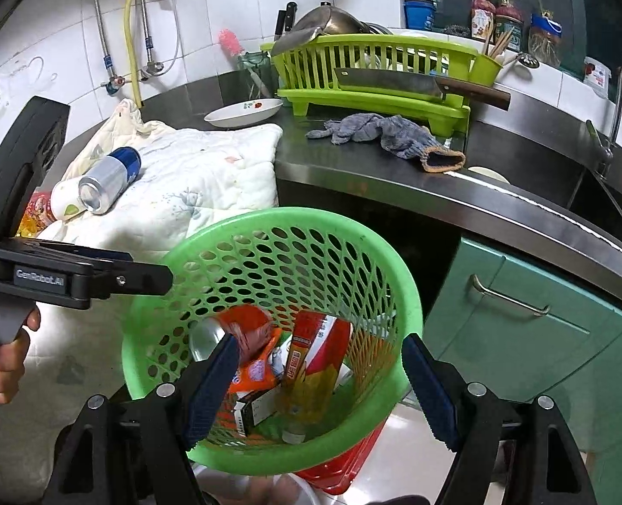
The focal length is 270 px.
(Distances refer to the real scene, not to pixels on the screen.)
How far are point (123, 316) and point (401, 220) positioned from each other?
0.360 metres

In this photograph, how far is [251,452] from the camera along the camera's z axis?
131mm

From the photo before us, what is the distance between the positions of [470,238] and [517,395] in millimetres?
419

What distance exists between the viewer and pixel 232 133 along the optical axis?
0.437 meters

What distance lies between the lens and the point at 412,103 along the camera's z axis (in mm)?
373

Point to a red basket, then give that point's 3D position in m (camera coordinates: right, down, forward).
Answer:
(341, 466), at (0.043, 0.313, 0.293)

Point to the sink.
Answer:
[599,200]

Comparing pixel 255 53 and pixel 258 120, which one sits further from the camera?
pixel 255 53

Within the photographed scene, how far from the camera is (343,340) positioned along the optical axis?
311mm

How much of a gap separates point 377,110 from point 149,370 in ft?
1.726

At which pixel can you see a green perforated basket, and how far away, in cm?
[363,251], 27.0 cm

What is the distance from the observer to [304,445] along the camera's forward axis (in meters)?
0.134

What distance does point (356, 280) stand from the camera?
0.979 feet

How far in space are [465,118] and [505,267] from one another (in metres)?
0.288

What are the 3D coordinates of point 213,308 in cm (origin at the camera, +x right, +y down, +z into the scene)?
(-12.9, 7.2, 32.7)

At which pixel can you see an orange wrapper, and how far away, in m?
(255, 370), 0.296 m

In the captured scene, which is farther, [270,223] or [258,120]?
[258,120]

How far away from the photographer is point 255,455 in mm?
128

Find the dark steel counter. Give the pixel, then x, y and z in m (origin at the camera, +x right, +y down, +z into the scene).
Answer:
(363, 170), at (0.063, -0.101, 0.309)

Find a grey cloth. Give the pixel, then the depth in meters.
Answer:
[388,133], 0.315 meters

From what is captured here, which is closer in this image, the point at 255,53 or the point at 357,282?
the point at 357,282

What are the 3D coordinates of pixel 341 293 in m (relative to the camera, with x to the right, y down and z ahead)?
(0.040, 0.053, 0.338)

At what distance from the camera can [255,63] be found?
62.0cm
